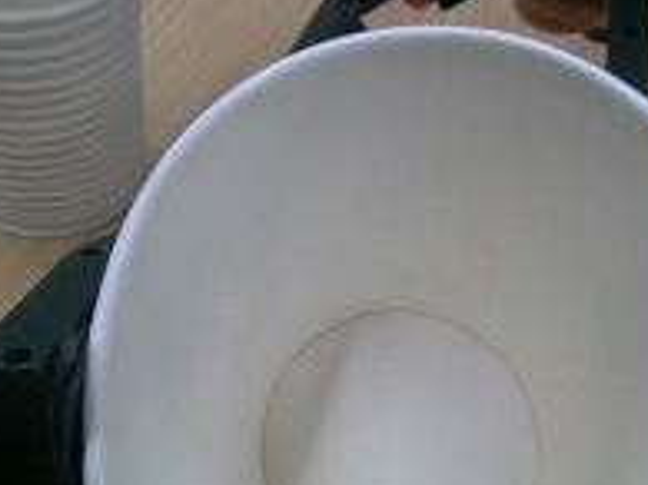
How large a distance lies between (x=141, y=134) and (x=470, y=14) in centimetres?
21.6

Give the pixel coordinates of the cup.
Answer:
(443, 280)

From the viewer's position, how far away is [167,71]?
333 mm

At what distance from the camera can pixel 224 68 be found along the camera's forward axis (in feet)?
1.117

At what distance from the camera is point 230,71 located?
1.114ft

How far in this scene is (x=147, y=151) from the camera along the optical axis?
11.30 inches

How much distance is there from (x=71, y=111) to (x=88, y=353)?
17.6 cm

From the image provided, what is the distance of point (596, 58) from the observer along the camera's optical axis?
0.395 m

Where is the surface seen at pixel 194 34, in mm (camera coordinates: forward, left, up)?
(352, 62, 100)

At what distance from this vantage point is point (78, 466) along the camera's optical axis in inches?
2.78

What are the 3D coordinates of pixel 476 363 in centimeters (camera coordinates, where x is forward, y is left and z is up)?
(11.0, -2.4, -1.9)

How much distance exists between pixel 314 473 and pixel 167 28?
0.288 meters

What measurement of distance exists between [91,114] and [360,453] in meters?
0.165

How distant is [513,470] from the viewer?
106 millimetres

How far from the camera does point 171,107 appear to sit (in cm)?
31.9
